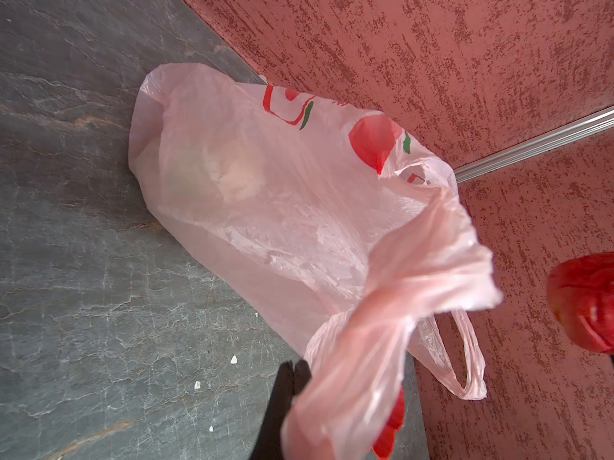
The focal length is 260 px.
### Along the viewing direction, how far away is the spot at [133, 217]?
0.255 m

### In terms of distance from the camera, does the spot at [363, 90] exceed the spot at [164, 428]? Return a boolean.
true

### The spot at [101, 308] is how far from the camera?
0.216 m

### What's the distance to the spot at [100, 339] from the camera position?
0.210 m

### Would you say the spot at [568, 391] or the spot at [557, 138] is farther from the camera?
the spot at [557, 138]

